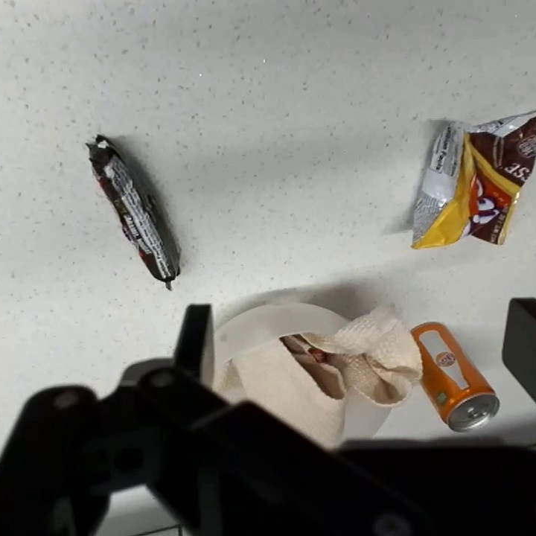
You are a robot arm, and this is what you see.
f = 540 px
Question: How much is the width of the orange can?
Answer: 0.051 m

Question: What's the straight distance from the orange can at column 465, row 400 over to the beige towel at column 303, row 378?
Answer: 0.168 m

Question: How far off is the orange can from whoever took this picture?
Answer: 0.505 m

